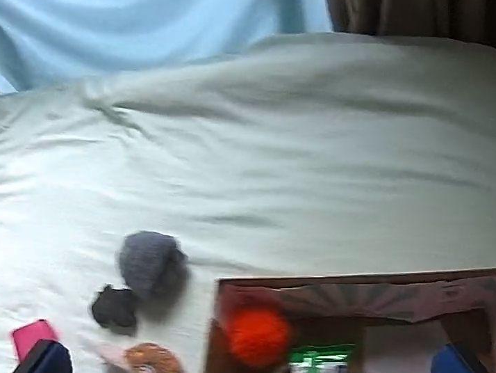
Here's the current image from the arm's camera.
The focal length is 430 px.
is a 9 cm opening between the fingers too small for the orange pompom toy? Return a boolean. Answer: False
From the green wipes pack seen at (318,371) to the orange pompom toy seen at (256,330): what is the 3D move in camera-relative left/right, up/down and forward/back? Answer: Left 6.5 cm, up 4.3 cm, forward 1.6 cm.
